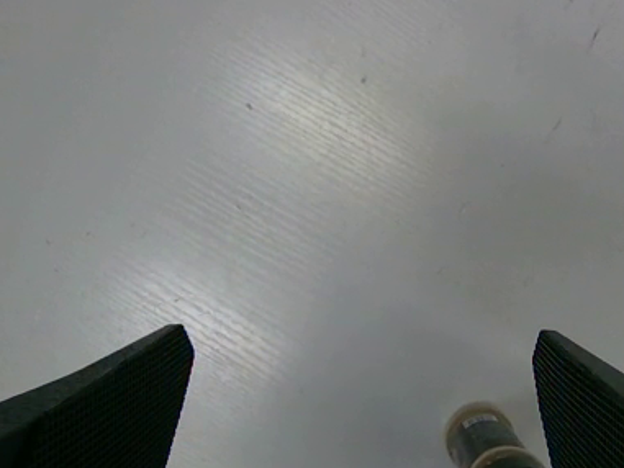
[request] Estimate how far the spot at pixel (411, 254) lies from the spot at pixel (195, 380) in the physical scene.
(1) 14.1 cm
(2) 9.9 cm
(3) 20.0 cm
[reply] 1
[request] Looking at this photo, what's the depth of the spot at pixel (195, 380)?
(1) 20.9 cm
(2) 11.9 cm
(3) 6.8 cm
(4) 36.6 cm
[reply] 4
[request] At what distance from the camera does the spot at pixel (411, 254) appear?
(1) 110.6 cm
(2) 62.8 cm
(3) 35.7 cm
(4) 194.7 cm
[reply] 3
